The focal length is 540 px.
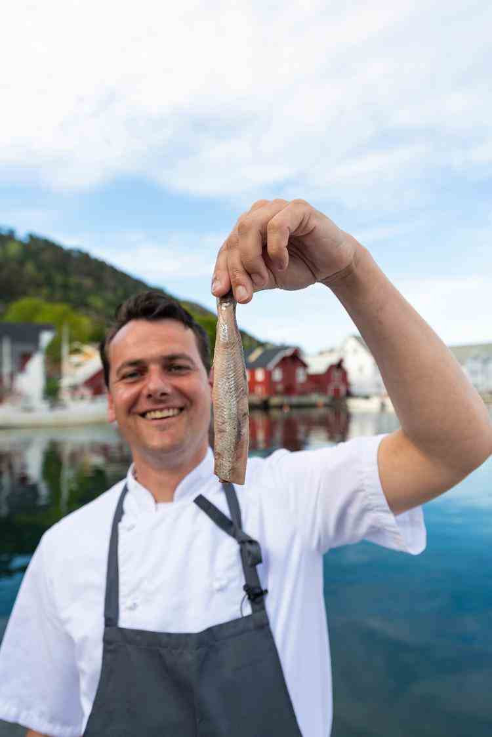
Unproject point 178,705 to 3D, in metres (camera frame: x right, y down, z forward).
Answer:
(-0.31, 1.57, 2.49)

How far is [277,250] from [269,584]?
176 cm

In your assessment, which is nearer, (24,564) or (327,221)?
(327,221)

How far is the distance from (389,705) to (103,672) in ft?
16.6

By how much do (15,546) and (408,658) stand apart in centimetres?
1010

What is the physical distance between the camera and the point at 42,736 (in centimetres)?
292

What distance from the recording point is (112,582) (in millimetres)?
2742

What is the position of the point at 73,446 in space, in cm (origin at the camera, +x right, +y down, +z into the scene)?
(-1036, 470, 3206)

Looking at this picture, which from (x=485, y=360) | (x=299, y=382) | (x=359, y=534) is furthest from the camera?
(x=485, y=360)

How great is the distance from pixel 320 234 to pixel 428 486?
127cm

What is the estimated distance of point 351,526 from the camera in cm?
272

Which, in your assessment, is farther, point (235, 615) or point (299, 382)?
point (299, 382)

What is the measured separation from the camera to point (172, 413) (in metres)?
2.79

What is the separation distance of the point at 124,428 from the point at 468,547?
10.8 metres

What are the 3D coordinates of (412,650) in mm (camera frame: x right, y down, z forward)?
(2310, 3899, 7406)

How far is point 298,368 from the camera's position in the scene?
64.6 m

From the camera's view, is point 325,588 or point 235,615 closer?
point 235,615

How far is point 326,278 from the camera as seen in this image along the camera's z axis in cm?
218

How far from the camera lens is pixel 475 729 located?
584cm

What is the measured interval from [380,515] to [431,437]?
1.65 feet

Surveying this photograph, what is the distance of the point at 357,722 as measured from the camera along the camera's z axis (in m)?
6.01

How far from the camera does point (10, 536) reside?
14281mm

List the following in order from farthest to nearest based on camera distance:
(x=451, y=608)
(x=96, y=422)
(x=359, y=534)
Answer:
(x=96, y=422) → (x=451, y=608) → (x=359, y=534)
